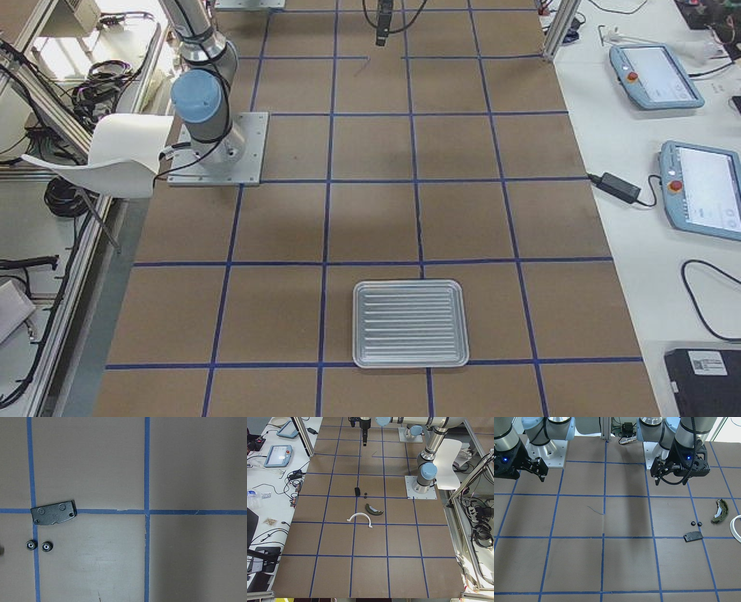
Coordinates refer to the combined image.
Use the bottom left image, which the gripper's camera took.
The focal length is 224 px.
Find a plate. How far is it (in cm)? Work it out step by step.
Pixel: (54, 513)
Opposite edges: (32, 518), (76, 509)
Size in the image = sqrt((76 - 32)^2 + (518 - 509)^2) = 45 px
True size ≈ 9.3 cm
Depth = focal length * true size / size in the image = 224 * 9.3 / 45 = 46.3 cm
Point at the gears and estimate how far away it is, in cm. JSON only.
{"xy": [31, 544], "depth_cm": 47.7}
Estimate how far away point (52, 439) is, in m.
0.455
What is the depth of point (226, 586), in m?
0.484
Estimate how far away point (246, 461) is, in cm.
45.2
